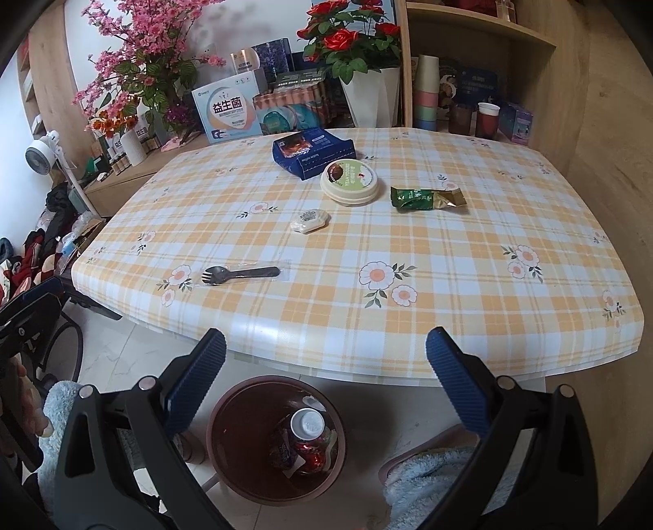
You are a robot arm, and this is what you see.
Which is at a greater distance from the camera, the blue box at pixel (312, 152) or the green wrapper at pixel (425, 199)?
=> the blue box
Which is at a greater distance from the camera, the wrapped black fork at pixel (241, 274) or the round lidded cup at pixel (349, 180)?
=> the round lidded cup
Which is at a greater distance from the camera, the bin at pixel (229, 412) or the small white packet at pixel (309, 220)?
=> the bin
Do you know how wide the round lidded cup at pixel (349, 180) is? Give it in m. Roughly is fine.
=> 0.09 m
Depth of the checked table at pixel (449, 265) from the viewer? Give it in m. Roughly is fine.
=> 0.27 m
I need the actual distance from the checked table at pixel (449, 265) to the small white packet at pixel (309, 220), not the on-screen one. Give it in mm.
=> 187 mm
